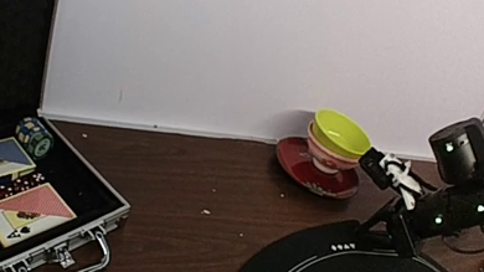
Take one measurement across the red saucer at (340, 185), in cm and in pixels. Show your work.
Physical size ≈ 15.4 cm
Opposite edges: (276, 145), (354, 194)
Size in the image = √((354 - 276)² + (194 - 145)²) = 92 px
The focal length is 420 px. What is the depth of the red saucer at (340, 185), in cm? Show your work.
Depth = focal length × physical size / size in the image = 420 × 15.4 / 92 = 70.3 cm
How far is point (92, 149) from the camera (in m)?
0.592
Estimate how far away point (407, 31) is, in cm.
67.9
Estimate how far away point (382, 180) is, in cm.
49.7
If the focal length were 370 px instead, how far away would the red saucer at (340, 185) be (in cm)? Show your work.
Depth = focal length × physical size / size in the image = 370 × 15.4 / 92 = 61.9 cm
